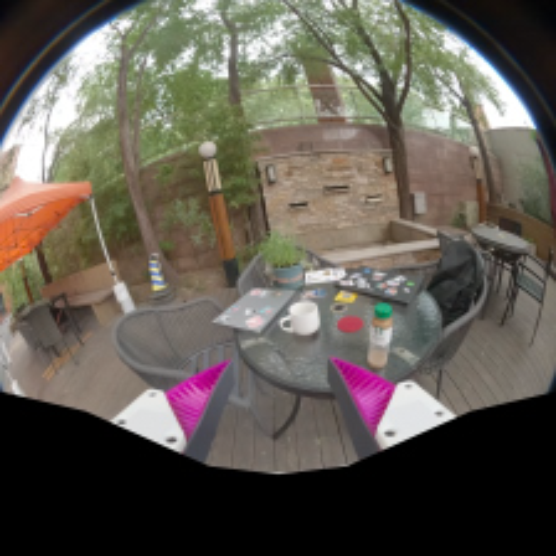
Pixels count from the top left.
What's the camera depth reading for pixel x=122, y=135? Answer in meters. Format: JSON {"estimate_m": 2.102}
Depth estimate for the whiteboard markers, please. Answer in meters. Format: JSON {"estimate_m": null}
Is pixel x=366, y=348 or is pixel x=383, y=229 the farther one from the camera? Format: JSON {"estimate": "pixel x=383, y=229"}
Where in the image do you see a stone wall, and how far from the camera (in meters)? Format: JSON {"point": [336, 187], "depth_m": 3.451}
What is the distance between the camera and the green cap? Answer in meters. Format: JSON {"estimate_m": 0.428}
